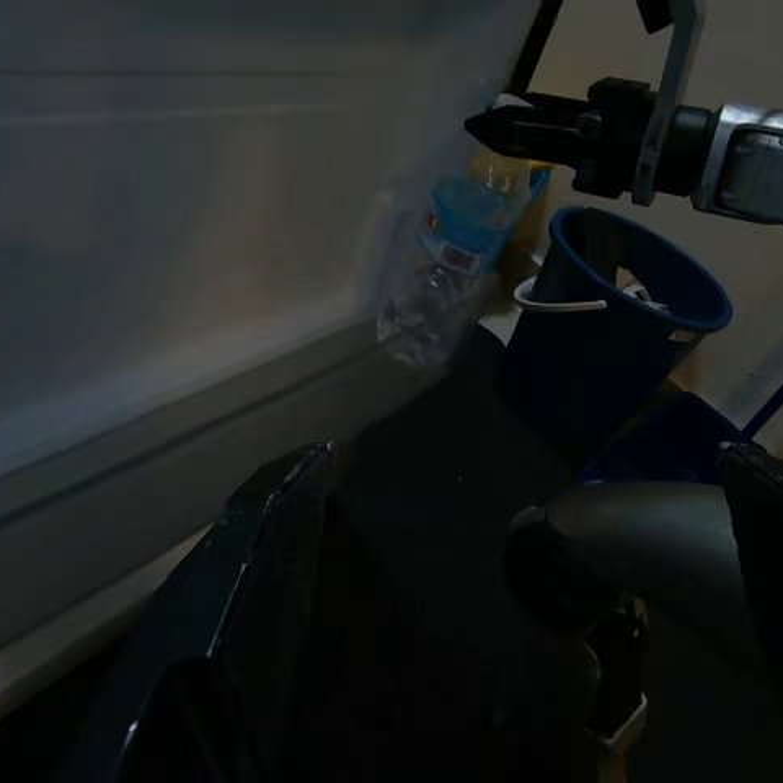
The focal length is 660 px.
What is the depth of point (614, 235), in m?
0.97
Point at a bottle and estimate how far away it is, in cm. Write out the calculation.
Position in the image: (459, 237)
Endpoints: (408, 237), (492, 274)
Size in the image = sqrt((492 - 408)^2 + (274 - 237)^2) = 92 px
Physical size: about 6.2 cm
Distance = focal length * physical size / size in the image = 660 * 6.2 / 92 = 44.5 cm
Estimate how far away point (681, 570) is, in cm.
39.6
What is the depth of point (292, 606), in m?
0.09
